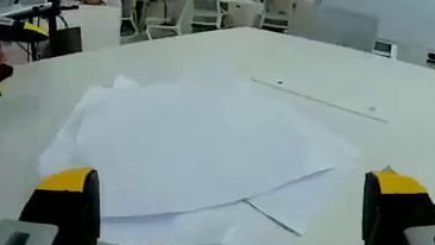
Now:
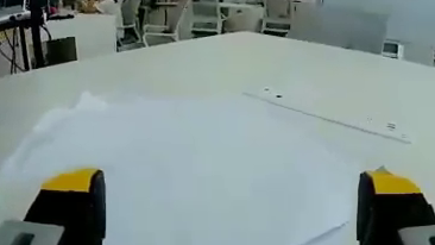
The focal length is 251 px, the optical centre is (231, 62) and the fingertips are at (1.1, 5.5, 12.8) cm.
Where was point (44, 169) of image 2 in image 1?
[93, 140]
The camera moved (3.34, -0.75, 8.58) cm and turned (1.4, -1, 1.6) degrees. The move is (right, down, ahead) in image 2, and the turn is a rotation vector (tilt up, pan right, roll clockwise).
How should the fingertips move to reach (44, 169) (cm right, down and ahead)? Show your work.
Match in image 1: (93, 140)
Lens distortion: too large to triangulate
Estimated depth ≈ 19.1 cm
Right of the camera ≈ -19.6 cm
Down from the camera ≈ 11.2 cm
Offset = (right, down, depth) - fingertips = (-19.6, 11.2, 19.1) - (1.1, 5.5, 12.8) = (-20.7, 5.7, 6.3) cm
Between the fingers? no
